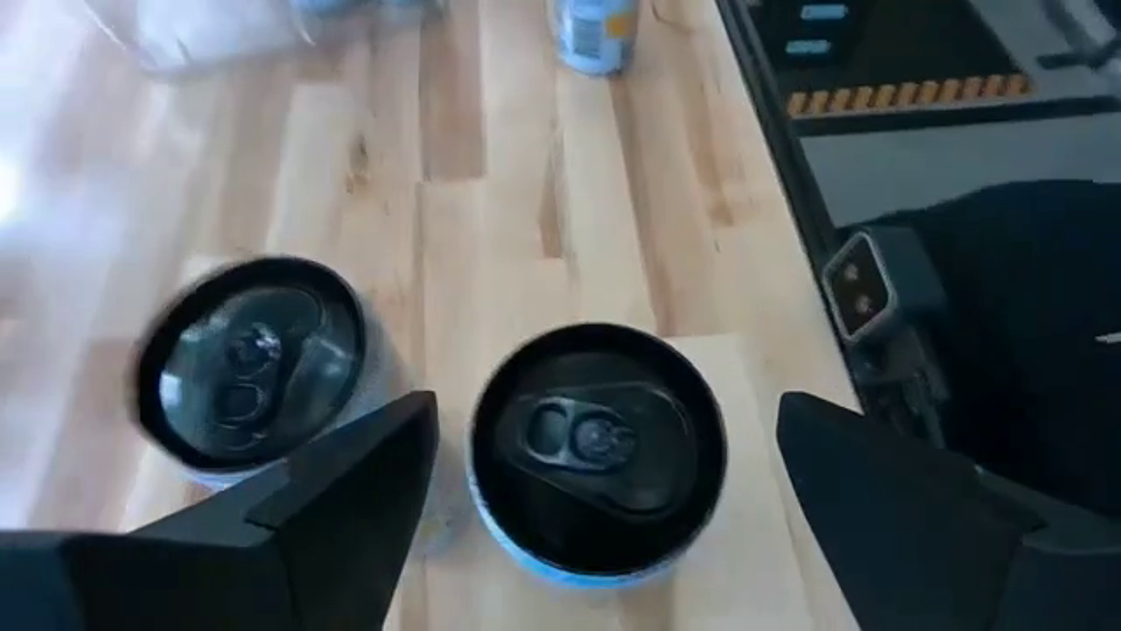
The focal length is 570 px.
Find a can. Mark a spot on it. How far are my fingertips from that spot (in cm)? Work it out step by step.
Where the fingertips would meet: at (616, 419), depth ~ 11.0 cm
Can: at (605, 34), depth ~ 36.8 cm
Forward = object depth - fingertip depth = 36.8 - 11.0 = 25.8 cm
Right of the fingertips ~ 1.7 cm
Down from the fingertips ~ -20.5 cm
Total distance = sqrt(forward**2 + right**2 + down**2) = sqrt(25.8**2 + 1.7**2 + (-20.5)**2) = 33.0 cm
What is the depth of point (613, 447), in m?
0.119
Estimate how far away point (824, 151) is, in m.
0.370
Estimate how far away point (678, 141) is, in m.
0.370
